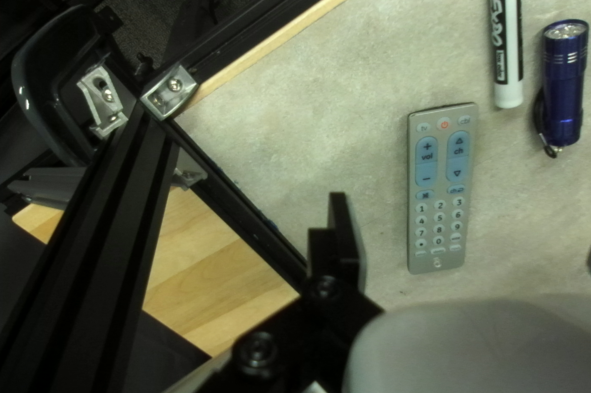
**Question:** After a horizontal flip of the picture, which one should I tell a viewer is the leftmost, the blue flashlight or the remote control?
**Answer:** the blue flashlight

**Question:** If the arm was aimed at the blue flashlight but stopped at the remote control, on which side of its target did it miss, right or left?
**Answer:** left

